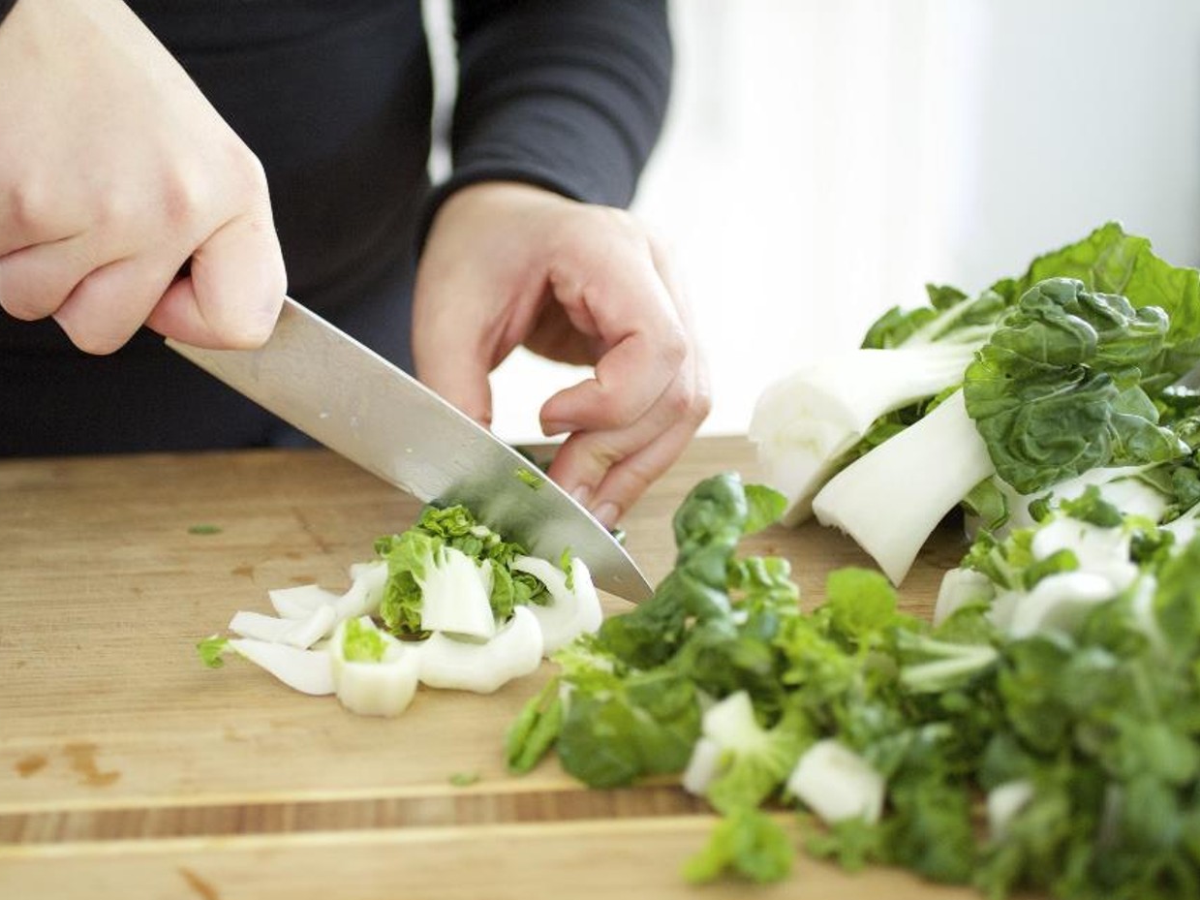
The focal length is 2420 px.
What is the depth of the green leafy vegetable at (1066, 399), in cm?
75.1
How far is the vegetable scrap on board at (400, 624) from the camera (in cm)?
73.7
